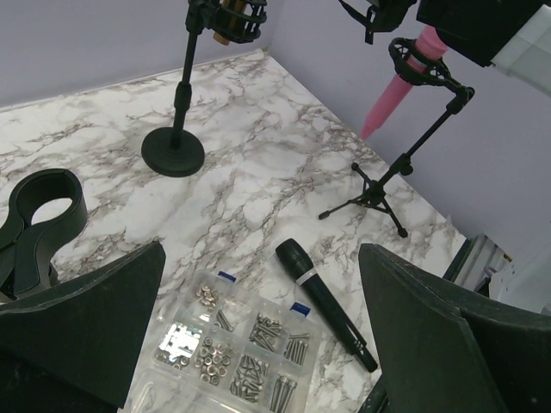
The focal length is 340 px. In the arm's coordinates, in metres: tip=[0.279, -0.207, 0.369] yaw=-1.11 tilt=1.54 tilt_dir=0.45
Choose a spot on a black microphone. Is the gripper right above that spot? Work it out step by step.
Black microphone: pixel (294, 257)
Spot straight below the gripper: (176, 392)
Gap right in the image ≈ 0.143 m
Gap up in the image ≈ 0.193 m
Image right, in the arm's axes = (cos(yaw), sin(yaw)) = (cos(-1.11), sin(-1.11)) = (0.445, -0.896)
Image up, in the arm's axes = (-sin(yaw), cos(yaw)) = (0.896, 0.445)
Move = gap right × image right + gap up × image up = 0.143 × (0.445, -0.896) + 0.193 × (0.896, 0.445) = (0.237, -0.042) m
Target = tip + move = (0.279, -0.207) + (0.237, -0.042) = (0.516, -0.249) m
Length of the move = √(0.237² + (-0.042)²) = 0.241 m
Lined up (within 0.02 m)? 0.241 ≥ 0.02, so no
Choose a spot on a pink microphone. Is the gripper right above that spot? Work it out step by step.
Pink microphone: pixel (429, 43)
Spot straight below the gripper: (176, 392)
Gap right in the image ≈ 0.228 m
Gap up in the image ≈ 0.381 m
Image right, in the arm's axes = (cos(yaw), sin(yaw)) = (cos(-1.11), sin(-1.11)) = (0.445, -0.896)
Image up, in the arm's axes = (-sin(yaw), cos(yaw)) = (0.896, 0.445)
Move = gap right × image right + gap up × image up = 0.228 × (0.445, -0.896) + 0.381 × (0.896, 0.445) = (0.443, -0.035) m
Target = tip + move = (0.279, -0.207) + (0.443, -0.035) = (0.722, -0.242) m
Length of the move = √(0.443² + (-0.035)²) = 0.444 m
Lined up (within 0.02 m)? 0.444 ≥ 0.02, so no
